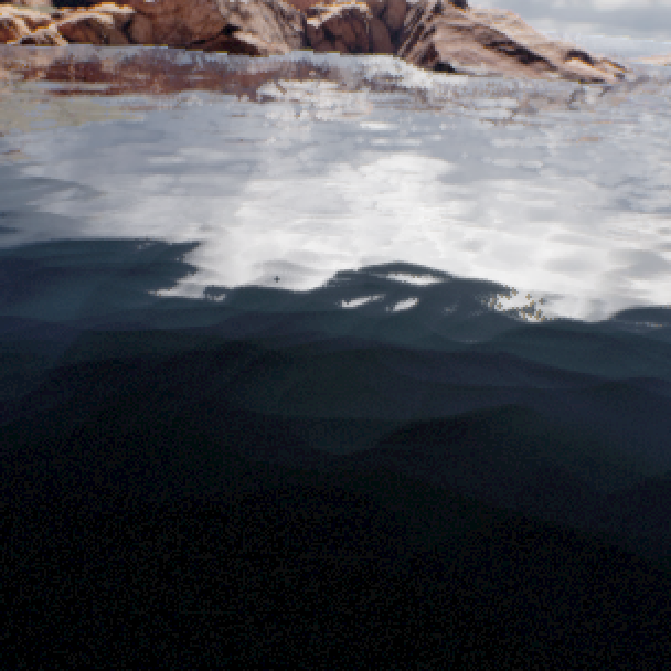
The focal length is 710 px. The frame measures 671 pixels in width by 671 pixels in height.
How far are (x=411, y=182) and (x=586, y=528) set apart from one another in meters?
27.7

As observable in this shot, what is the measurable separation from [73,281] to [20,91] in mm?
42273

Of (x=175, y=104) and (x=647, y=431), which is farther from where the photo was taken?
(x=175, y=104)

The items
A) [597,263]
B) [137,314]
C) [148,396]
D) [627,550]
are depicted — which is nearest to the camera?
[627,550]

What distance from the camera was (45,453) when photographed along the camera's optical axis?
14.2m

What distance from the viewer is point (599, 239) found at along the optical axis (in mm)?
31358

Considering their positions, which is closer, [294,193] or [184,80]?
[294,193]

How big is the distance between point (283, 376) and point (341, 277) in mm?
7475

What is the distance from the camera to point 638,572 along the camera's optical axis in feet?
41.2

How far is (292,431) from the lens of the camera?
1564 centimetres

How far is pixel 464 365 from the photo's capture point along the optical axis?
1921cm

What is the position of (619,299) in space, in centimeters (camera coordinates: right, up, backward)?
(988, 127, -2475)

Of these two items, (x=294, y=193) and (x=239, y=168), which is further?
(x=239, y=168)

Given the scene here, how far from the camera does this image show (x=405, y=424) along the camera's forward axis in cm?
1623

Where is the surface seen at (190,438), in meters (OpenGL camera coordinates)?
(-3.10, -2.20, -15.09)

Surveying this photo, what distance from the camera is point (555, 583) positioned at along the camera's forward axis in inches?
478

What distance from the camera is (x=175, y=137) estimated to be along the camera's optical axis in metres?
44.2

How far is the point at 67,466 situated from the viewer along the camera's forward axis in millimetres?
13871

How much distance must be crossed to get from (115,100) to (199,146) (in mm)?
18198

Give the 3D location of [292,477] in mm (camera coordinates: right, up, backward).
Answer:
(-866, -2845, -14116)

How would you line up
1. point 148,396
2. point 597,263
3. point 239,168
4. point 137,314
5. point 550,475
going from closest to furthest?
point 550,475 → point 148,396 → point 137,314 → point 597,263 → point 239,168

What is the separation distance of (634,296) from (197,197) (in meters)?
19.0

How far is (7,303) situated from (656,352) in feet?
62.7
